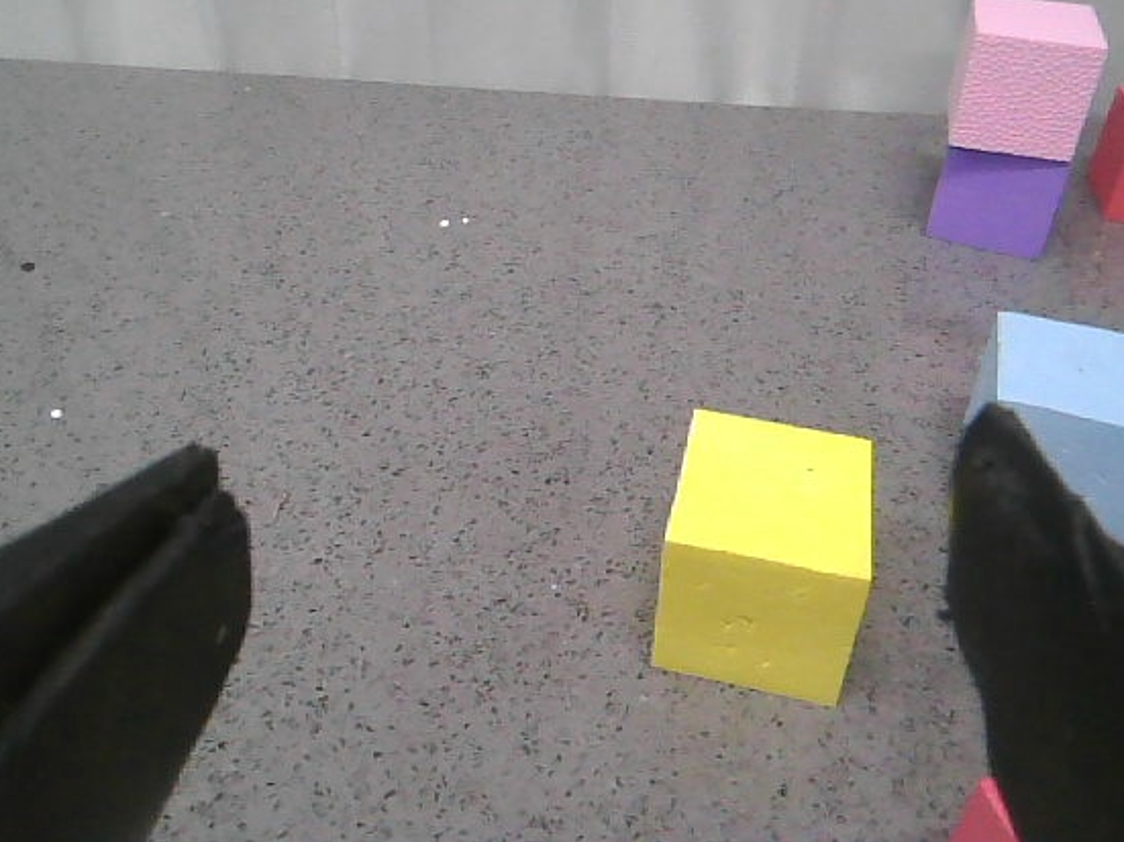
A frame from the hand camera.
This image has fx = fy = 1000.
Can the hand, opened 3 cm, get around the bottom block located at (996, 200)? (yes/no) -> No
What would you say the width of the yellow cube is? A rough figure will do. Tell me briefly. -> 6 cm, roughly.
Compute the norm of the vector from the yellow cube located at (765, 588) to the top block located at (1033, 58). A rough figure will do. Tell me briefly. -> 32 cm
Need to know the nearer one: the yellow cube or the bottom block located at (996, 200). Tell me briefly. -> The yellow cube is nearer the lens.
